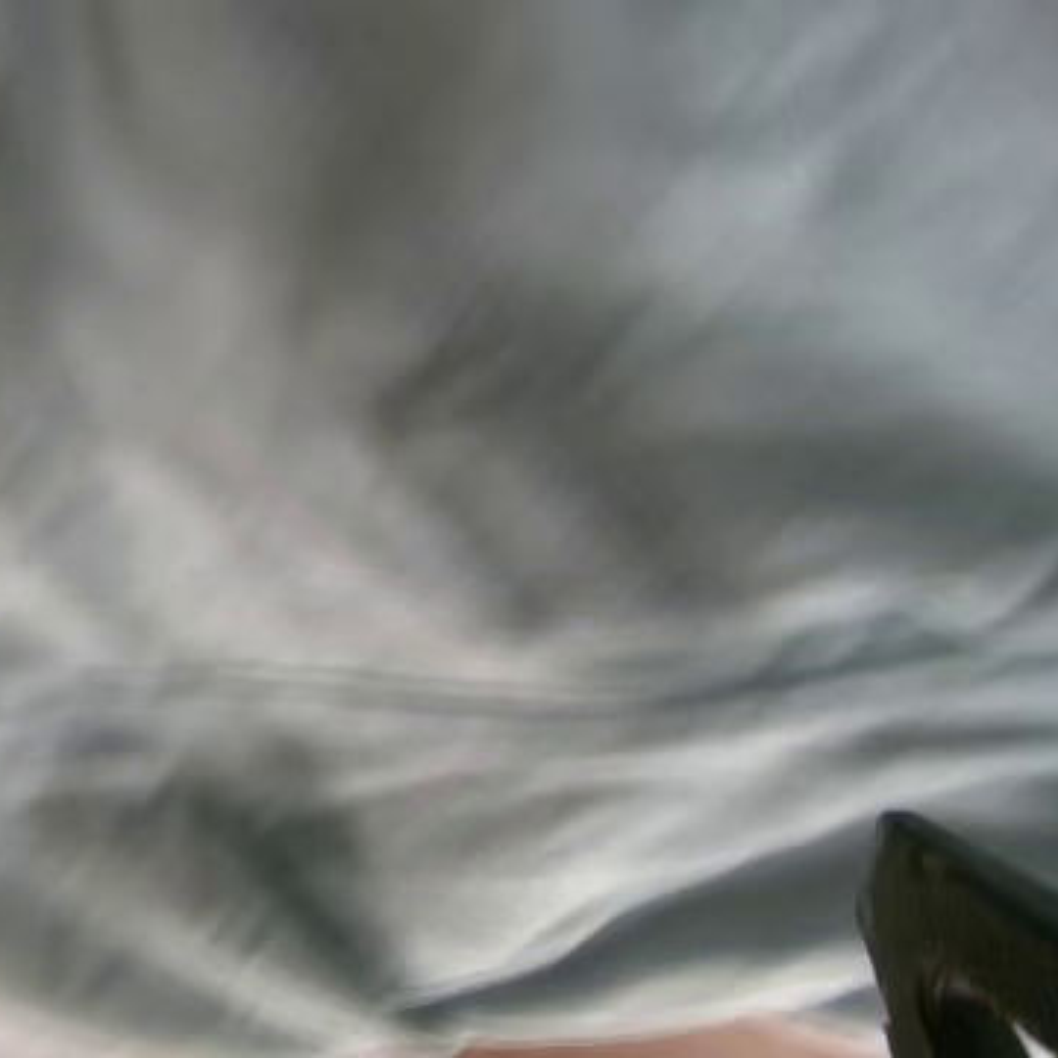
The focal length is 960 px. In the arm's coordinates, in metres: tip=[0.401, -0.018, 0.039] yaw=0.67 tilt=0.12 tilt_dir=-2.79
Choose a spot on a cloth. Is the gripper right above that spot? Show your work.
Cloth: at (598, 424)
Where the gripper would land: (432, 676)
Error right in the picture ≈ 0.018 m
Error up in the picture ≈ 0.038 m
Picture right, in the arm's axes = (cos(yaw), sin(yaw)) = (cos(0.67), sin(0.67)) = (0.784, 0.621)
Picture up, in the arm's axes = (-sin(yaw), cos(yaw)) = (-0.621, 0.784)
Move = error right × picture right + error up × picture up = 0.018 × (0.784, 0.621) + 0.038 × (-0.621, 0.784) = (-0.009, 0.041) m
Target = tip + move = (0.401, -0.018) + (-0.009, 0.041) = (0.392, 0.023) m
Distance to move = √((-0.009)² + 0.041²) = 0.042 m
Lined up (within 0.02 m)? 0.042 ≥ 0.02, so no
